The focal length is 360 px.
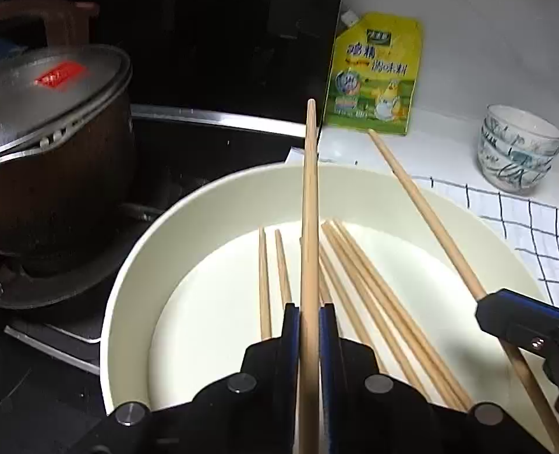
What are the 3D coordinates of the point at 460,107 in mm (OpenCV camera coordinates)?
(277, -185, 477)

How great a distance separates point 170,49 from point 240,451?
1.587 ft

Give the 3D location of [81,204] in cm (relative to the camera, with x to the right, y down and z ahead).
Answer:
(-14.1, -1.6, 22.5)

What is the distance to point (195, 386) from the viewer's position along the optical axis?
205 mm

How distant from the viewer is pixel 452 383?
20.7 centimetres

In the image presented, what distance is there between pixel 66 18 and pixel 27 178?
142 mm

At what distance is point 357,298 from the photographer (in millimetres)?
260

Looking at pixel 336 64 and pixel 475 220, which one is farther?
pixel 336 64

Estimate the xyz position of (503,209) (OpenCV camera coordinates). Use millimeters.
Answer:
(273, -22, 374)

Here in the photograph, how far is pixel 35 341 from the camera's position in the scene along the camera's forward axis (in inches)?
9.10

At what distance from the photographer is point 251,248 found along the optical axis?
289mm

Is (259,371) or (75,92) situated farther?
(75,92)

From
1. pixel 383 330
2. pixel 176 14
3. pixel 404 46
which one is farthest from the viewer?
pixel 404 46

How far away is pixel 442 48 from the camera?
426 mm

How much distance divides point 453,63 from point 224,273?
17.10 inches

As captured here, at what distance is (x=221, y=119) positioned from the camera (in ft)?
1.586

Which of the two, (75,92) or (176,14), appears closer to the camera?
(75,92)

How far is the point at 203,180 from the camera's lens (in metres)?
0.392

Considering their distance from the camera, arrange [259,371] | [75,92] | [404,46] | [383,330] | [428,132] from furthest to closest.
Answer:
[428,132] > [404,46] > [383,330] > [75,92] > [259,371]

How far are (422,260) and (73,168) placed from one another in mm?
283

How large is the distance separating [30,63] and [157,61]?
0.882 ft

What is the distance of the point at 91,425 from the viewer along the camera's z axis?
0.642 feet

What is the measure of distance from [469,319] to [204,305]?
20.7cm
